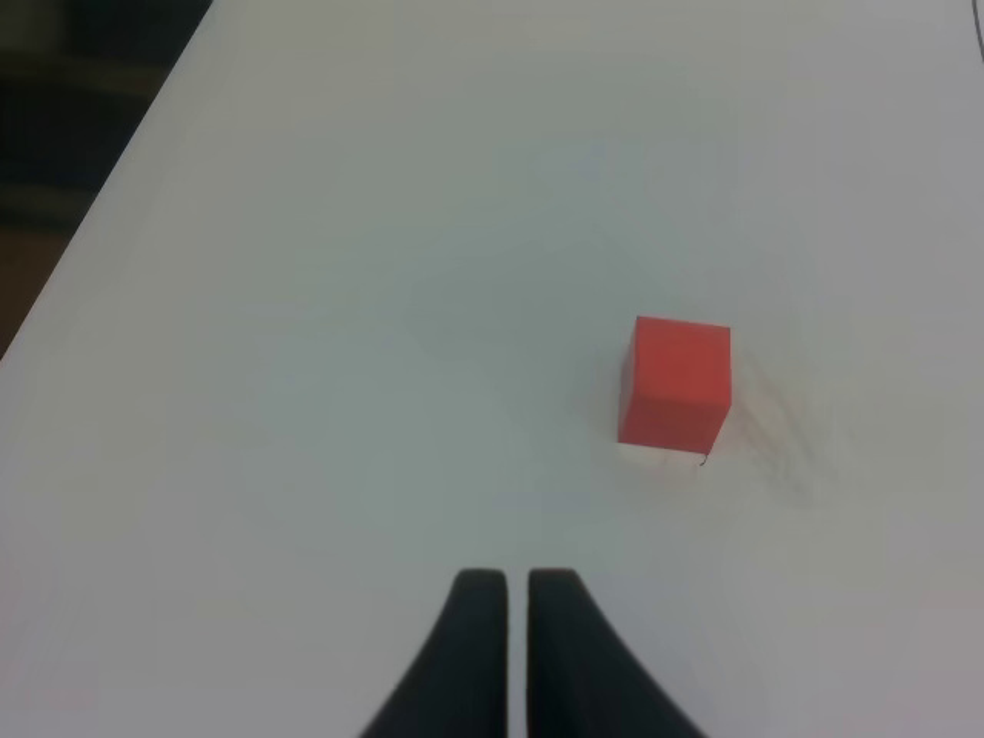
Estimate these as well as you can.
How far do the arm's fingertips sit from the red cube? 249 mm
